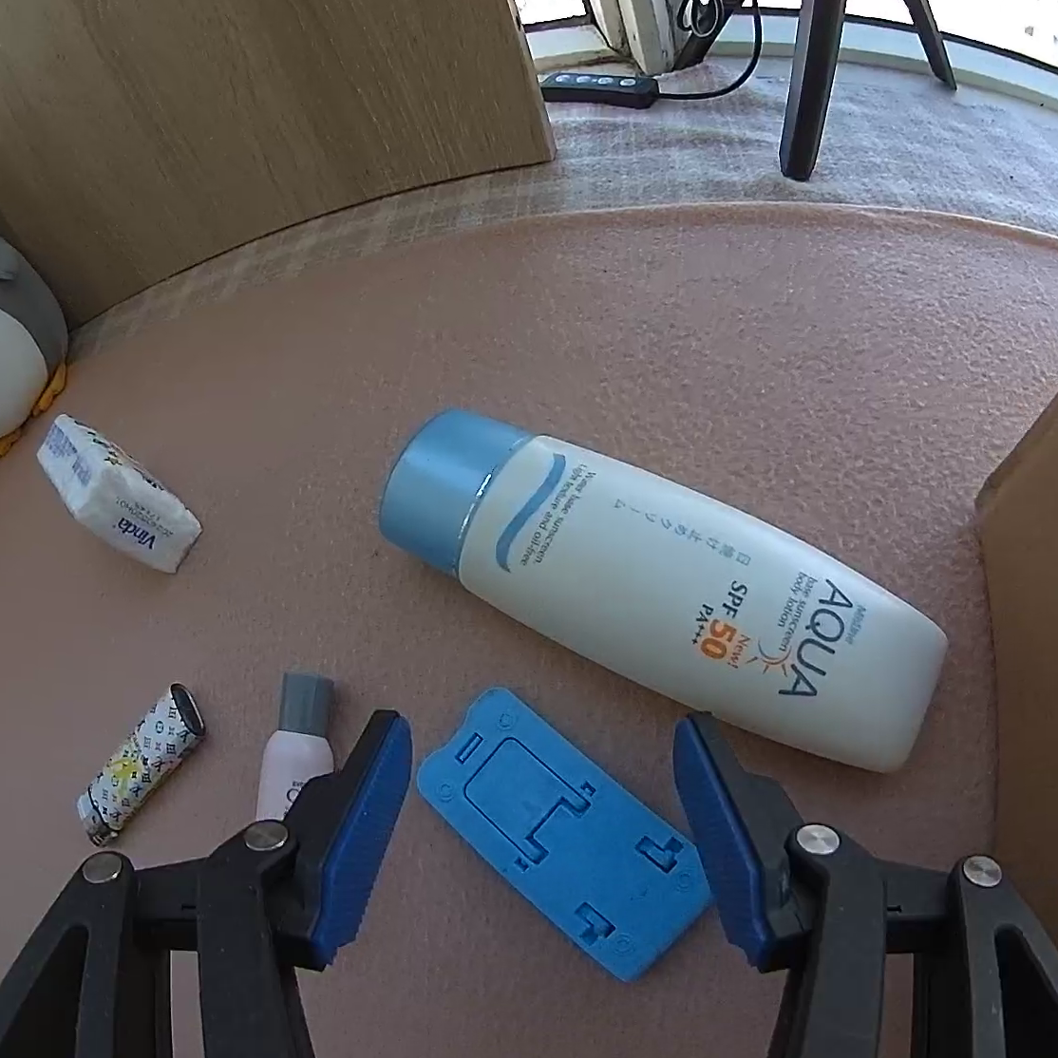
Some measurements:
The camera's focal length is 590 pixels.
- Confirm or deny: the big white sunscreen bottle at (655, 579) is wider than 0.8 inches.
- Yes.
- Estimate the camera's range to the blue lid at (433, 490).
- Approximately 5.6 inches.
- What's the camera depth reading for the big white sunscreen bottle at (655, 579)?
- Approximately 4.8 inches.
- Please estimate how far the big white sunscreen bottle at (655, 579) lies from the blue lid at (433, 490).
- Approximately 2.3 inches.
